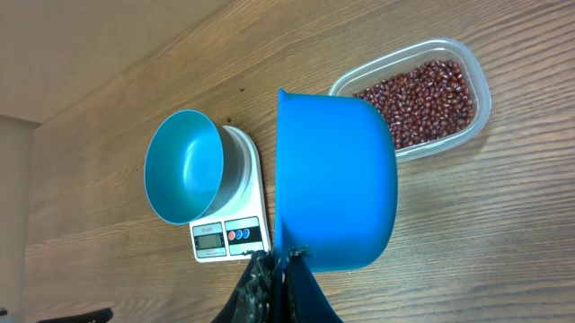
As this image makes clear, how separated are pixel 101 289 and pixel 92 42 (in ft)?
1.77

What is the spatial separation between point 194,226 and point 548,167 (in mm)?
484

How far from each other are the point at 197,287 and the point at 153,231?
15.6 cm

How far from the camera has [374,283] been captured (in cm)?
36.3

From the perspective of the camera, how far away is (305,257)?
0.10 metres

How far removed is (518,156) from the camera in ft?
1.01

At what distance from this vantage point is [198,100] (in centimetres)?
57.2

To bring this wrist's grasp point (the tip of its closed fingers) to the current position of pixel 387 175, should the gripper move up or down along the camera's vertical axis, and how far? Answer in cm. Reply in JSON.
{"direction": "up", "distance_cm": 3.0}

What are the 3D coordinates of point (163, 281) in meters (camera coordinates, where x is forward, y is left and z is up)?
(0.549, 0.229, -0.229)

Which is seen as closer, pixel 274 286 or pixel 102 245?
pixel 274 286

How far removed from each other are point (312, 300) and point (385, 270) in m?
0.34

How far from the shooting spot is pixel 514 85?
319 millimetres

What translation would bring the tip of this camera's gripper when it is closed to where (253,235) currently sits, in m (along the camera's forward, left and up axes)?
(0.346, 0.047, -0.079)

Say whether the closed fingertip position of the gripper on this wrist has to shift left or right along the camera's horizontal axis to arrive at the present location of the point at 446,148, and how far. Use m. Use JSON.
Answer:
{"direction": "right", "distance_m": 0.161}

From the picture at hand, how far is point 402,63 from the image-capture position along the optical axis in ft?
1.07

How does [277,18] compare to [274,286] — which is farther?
[277,18]

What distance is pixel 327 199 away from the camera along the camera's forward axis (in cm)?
9.4

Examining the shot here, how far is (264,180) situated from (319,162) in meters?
0.38

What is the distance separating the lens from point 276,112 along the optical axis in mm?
474

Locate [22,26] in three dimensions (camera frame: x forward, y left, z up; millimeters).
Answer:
(553, 500, 256)

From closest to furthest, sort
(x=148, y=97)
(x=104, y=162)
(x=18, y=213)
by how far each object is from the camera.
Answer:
(x=148, y=97), (x=104, y=162), (x=18, y=213)

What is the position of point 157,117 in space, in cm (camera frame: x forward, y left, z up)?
(62.8, 27.5, 9.1)

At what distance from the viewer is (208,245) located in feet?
1.59

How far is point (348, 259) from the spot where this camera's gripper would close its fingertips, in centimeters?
2.2

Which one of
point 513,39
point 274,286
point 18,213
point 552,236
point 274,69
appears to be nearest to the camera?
point 274,286

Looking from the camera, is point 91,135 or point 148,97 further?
point 91,135

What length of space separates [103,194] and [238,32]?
49.3cm
